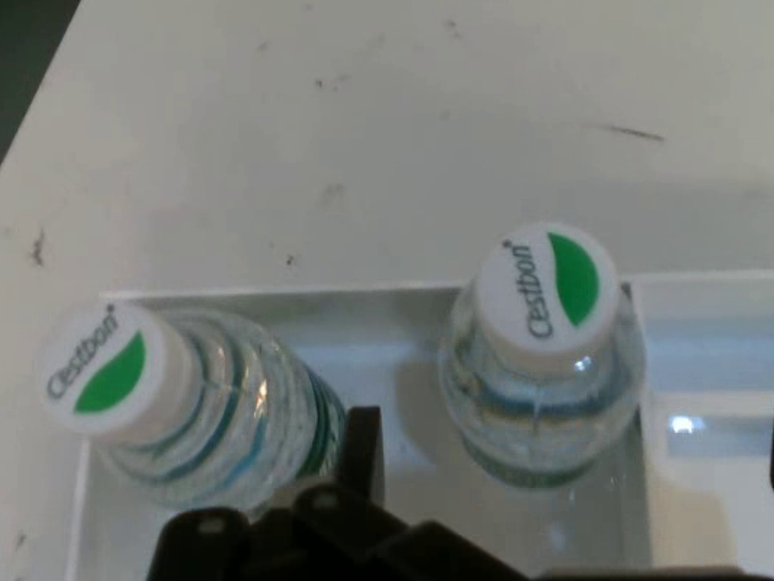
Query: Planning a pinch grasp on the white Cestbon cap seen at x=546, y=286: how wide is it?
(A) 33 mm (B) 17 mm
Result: A
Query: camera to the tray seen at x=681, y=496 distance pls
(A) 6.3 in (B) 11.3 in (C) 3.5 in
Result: B
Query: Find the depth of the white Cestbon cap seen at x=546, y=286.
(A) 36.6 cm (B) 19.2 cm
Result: B
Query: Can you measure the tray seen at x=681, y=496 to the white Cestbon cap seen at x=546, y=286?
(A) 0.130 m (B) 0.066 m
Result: A
